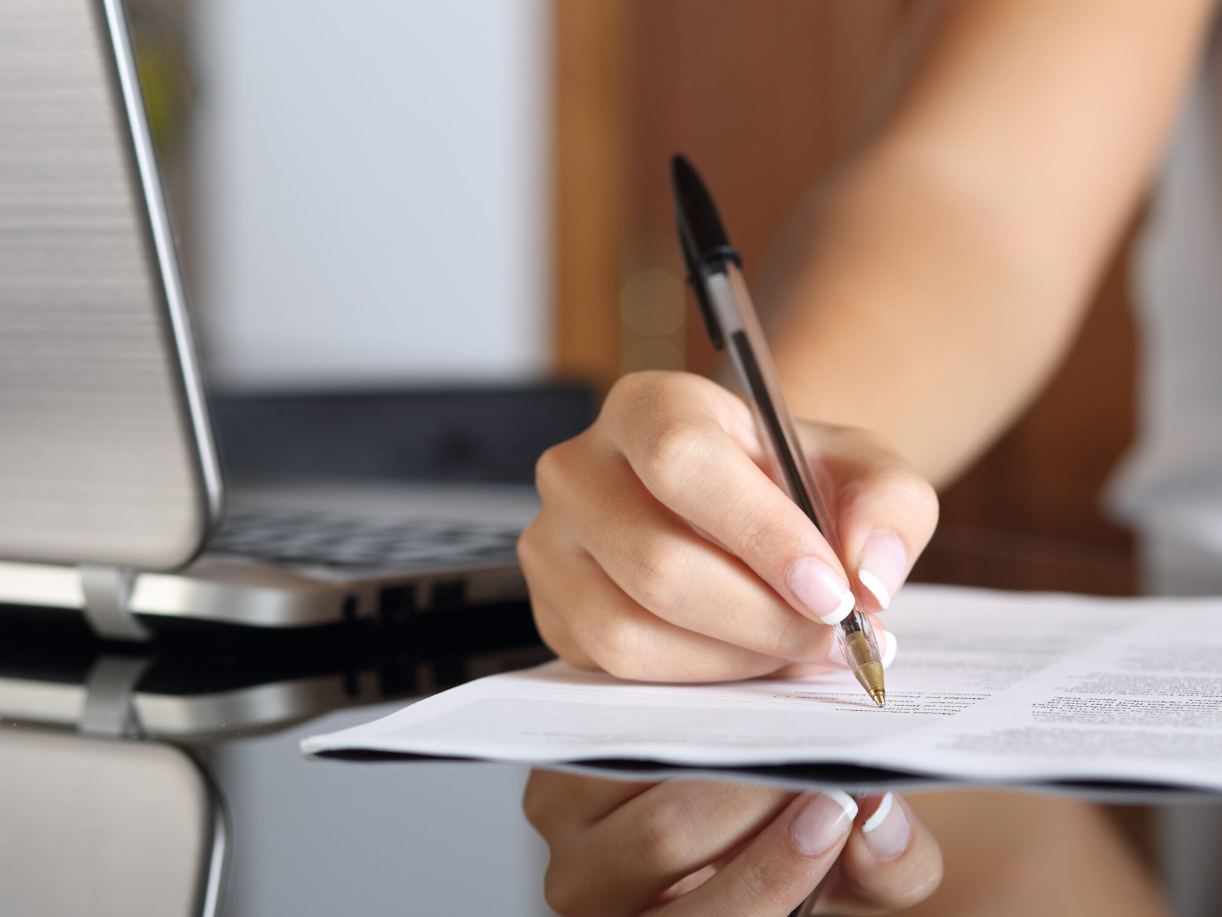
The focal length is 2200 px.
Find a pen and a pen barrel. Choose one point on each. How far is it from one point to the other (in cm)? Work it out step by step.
Pen: pixel (760, 382), depth ≈ 49.3 cm
Pen barrel: pixel (768, 398), depth ≈ 48.9 cm
Gap across the image ≈ 0.4 cm
Depth gap = 49.3 − 48.9 = 0.4 cm
Total distance = √(gap across the image² + depth gap²) = √(0.4² + 0.4²) = 0.6 cm
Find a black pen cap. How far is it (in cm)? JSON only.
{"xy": [699, 237], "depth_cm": 54.9}
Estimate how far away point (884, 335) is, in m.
0.662
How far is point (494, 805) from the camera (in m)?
0.413
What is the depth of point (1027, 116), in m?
0.769
